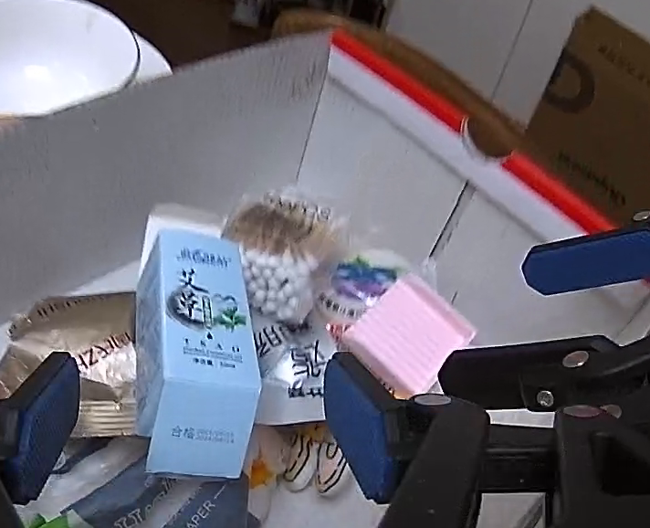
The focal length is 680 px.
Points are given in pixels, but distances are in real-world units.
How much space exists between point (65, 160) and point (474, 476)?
0.220 meters

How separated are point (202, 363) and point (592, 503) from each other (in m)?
0.139

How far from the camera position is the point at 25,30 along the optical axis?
0.325 metres

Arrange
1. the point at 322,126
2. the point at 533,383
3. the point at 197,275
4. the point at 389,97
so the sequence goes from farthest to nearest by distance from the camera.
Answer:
the point at 322,126 → the point at 389,97 → the point at 197,275 → the point at 533,383

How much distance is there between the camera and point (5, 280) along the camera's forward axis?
0.891ft

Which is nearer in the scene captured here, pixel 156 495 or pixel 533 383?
pixel 533 383

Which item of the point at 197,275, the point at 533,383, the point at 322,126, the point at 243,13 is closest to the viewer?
the point at 533,383

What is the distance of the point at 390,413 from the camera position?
11.0 centimetres

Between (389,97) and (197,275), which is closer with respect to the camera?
(197,275)

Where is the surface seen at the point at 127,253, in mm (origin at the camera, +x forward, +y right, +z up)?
(325, -96, 5)

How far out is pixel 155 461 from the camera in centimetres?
18.8

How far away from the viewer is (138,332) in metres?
0.232

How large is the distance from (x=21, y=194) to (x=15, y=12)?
138mm

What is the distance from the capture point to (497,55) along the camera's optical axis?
1.816 m

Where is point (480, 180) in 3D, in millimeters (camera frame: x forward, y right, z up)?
(312, 73, 37)

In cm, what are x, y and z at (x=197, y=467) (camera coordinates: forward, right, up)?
(19.4, -3.6, -6.0)

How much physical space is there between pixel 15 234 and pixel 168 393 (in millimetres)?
120

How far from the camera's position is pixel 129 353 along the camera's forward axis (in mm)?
229

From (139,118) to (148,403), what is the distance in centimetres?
12.9

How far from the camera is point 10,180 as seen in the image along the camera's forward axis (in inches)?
9.42

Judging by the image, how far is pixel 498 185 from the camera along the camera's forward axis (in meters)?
0.307

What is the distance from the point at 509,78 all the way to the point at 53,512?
1835mm

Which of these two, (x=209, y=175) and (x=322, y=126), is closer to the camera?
(x=209, y=175)
